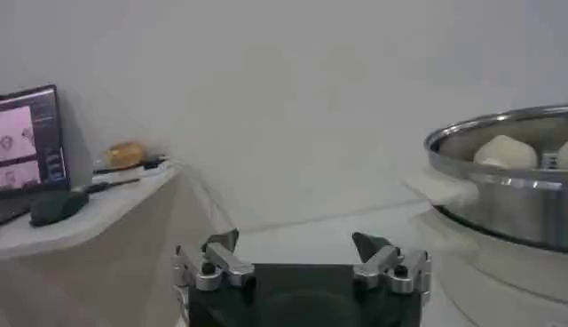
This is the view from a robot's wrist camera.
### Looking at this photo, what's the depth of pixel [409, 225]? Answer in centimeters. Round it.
62 centimeters

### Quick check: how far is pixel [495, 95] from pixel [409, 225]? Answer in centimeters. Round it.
35 centimeters

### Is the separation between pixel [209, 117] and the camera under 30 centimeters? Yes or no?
No

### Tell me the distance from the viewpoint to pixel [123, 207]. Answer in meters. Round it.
0.51 meters

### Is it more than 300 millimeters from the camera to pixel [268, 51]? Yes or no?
Yes

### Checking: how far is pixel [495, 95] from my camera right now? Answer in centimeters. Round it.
64 centimeters

